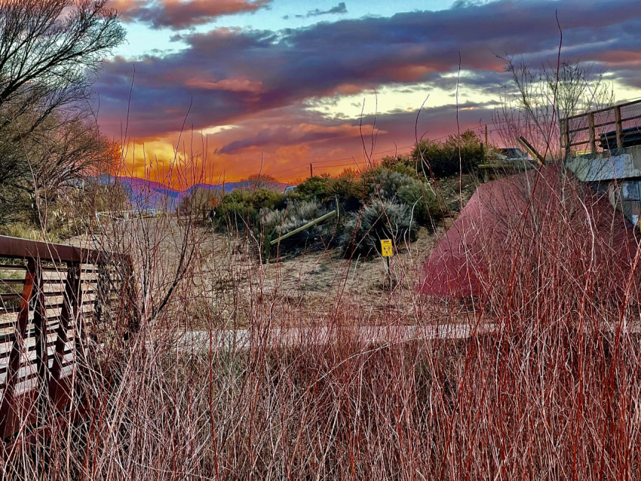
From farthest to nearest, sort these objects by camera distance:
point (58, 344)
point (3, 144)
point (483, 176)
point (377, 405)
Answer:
1. point (483, 176)
2. point (3, 144)
3. point (58, 344)
4. point (377, 405)

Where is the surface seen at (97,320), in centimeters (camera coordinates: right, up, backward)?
(-171, -61, -438)

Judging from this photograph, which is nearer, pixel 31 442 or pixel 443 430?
pixel 443 430

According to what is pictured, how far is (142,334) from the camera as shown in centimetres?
253

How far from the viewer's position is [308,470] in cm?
315

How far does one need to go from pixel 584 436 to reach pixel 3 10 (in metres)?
16.2

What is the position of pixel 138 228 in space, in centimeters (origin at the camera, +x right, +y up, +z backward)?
(-128, 8, -402)

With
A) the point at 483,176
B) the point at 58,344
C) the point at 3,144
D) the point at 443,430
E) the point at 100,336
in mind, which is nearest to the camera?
the point at 443,430

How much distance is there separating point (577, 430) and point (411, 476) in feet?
2.01

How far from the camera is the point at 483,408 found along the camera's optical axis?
2201 mm

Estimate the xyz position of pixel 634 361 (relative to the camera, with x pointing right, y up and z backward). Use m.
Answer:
(1.26, -0.49, -2.29)

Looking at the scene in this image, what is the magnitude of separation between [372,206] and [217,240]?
4561 millimetres

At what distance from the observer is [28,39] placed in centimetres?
1423

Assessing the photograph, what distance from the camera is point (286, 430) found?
2.97 metres

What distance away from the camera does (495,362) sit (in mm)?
2646

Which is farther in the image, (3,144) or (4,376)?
(3,144)

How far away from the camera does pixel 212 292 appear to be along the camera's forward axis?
905 centimetres

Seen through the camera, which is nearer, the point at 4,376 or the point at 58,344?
the point at 4,376

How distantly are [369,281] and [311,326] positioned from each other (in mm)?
6277

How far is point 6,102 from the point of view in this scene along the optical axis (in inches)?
535

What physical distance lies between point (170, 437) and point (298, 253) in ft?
34.5

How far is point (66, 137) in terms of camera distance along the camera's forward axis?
14.5 metres

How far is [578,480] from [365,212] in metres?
10.5
